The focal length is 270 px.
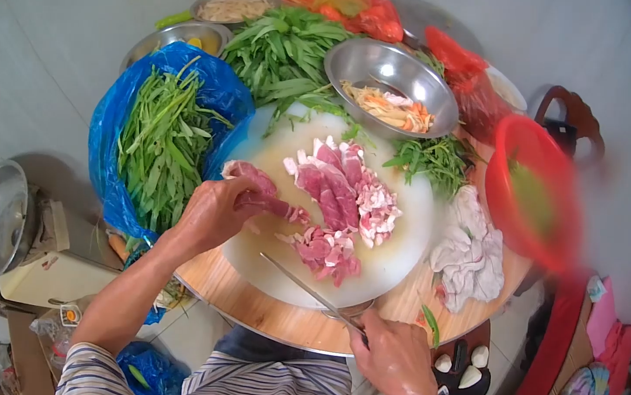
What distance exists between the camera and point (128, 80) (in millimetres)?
370

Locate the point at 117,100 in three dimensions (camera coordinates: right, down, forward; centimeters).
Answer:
(-34.9, -17.6, 36.1)

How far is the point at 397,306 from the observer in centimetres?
44.0

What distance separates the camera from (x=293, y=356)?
48.3 cm

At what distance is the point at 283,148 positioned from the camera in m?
0.503

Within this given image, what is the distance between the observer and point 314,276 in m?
0.408

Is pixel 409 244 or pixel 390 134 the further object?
pixel 390 134

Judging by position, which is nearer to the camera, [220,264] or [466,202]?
[220,264]

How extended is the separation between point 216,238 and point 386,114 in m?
0.402

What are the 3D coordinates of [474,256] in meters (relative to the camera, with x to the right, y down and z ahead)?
(0.302, 0.109, 0.430)

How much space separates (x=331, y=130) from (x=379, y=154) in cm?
10.8

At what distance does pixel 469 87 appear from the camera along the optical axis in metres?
0.593

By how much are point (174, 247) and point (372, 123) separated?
41.2 centimetres

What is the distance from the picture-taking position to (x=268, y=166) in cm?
48.1

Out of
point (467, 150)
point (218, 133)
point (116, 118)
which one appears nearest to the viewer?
point (116, 118)

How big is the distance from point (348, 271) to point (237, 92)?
37.2 centimetres

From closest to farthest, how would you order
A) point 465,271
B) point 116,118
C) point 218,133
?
point 116,118
point 465,271
point 218,133

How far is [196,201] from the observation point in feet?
1.074

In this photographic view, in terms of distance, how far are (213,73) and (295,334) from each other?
474mm

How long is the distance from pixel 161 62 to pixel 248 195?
320 millimetres

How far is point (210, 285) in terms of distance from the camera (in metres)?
0.410

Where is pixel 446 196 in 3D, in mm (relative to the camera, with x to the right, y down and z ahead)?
(277, 1, 516)

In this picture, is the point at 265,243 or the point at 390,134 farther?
the point at 390,134
